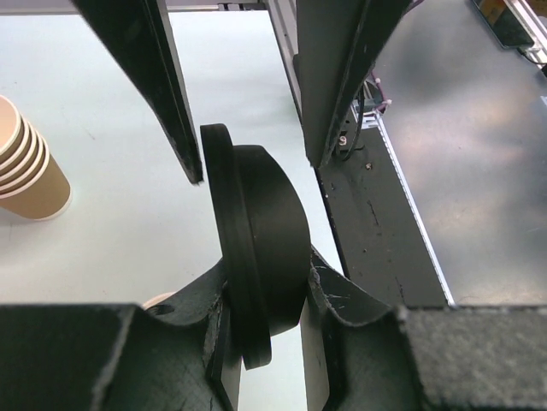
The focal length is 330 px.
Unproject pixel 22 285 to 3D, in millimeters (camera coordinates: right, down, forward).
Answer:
(-285, 87, 371)

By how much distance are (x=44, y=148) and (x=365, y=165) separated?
402 millimetres

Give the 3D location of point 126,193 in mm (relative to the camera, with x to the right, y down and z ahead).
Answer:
(-195, -18, 432)

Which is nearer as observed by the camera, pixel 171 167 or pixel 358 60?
pixel 358 60

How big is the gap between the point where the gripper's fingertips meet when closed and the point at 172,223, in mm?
303

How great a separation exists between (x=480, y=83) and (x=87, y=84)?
0.670m

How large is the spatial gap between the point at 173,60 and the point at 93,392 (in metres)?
0.081

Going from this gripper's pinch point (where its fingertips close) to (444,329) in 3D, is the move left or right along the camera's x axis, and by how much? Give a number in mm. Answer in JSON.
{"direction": "right", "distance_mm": 18}

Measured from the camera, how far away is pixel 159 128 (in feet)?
1.580

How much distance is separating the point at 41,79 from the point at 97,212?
0.245 meters

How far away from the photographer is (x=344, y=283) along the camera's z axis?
0.093 m

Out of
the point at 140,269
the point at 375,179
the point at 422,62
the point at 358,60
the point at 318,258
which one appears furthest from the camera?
the point at 422,62

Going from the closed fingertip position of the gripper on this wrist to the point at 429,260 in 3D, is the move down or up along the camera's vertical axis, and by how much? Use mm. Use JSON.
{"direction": "down", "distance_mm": 52}

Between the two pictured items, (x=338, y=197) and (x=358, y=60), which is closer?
(x=358, y=60)

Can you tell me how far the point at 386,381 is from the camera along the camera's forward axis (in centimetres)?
3.8

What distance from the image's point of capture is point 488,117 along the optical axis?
57.3 cm

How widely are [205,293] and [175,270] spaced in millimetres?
333

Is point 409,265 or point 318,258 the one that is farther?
point 409,265

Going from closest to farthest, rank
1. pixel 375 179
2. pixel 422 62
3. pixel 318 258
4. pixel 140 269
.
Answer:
pixel 318 258 < pixel 140 269 < pixel 375 179 < pixel 422 62

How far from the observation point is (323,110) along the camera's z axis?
109 millimetres

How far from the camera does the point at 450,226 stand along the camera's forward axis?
472 mm

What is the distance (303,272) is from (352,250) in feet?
1.140

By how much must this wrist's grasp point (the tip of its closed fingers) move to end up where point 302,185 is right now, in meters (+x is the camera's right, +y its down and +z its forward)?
(0.039, -0.049, 0.321)

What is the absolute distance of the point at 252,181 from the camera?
100mm

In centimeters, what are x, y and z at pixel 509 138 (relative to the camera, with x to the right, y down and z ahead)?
(39.5, -11.8, 55.9)

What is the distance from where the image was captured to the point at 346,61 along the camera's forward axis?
0.303ft

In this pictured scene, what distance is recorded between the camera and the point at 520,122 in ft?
1.896
